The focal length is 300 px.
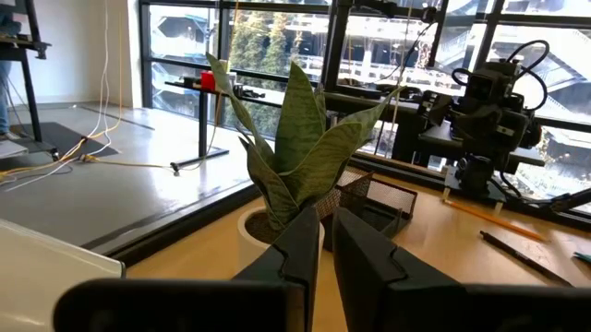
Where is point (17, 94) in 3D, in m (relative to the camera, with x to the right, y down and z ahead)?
(-2.717, -0.726, 2.860)

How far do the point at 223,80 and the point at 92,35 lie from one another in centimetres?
448.4

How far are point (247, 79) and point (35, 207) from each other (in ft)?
7.470

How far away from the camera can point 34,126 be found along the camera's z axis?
259.3 centimetres

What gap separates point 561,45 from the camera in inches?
88.47

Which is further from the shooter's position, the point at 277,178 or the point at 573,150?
the point at 573,150

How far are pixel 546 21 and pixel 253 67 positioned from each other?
8.610 feet

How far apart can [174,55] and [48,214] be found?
2.598m

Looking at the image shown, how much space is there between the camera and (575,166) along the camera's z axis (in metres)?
2.372

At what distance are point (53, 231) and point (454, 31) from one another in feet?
7.101

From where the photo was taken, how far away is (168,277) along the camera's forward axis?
1.082ft

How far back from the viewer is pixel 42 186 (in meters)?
2.102

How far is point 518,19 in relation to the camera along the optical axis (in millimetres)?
2319

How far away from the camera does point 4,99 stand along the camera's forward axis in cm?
241.0

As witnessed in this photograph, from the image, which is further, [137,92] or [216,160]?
[137,92]

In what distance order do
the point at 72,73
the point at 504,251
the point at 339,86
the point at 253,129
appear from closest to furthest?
the point at 253,129 < the point at 504,251 < the point at 339,86 < the point at 72,73

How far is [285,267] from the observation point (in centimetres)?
6.2

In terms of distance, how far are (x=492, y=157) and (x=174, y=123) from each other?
405.9 centimetres

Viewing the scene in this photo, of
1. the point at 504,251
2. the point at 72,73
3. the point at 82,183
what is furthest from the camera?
the point at 72,73

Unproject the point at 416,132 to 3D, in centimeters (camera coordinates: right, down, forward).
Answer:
(39.8, -12.6, 100.8)

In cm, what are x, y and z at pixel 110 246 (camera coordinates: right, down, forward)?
(-22.3, 9.2, 35.1)

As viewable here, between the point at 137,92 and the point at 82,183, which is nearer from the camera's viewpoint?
the point at 82,183

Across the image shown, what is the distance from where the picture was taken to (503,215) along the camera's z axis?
61.3 centimetres
